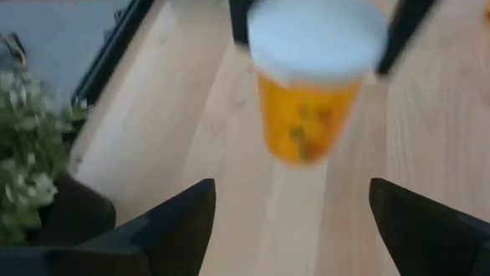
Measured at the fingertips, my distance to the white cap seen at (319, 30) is 6.0 cm.
